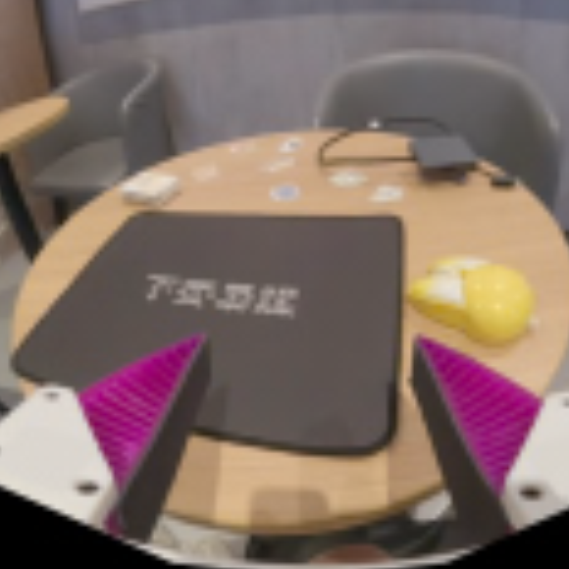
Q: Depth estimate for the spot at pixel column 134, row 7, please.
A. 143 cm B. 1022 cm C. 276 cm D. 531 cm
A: A.
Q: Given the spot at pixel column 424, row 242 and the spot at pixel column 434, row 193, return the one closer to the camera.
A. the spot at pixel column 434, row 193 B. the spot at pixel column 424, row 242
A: B.
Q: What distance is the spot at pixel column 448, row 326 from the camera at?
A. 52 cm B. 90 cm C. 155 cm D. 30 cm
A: D.
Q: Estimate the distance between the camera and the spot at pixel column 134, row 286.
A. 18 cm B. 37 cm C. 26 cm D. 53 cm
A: B.
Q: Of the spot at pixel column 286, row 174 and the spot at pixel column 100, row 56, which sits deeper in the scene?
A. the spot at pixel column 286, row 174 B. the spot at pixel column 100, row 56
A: B.
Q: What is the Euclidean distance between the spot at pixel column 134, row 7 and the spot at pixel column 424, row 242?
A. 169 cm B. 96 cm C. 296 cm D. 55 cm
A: A.
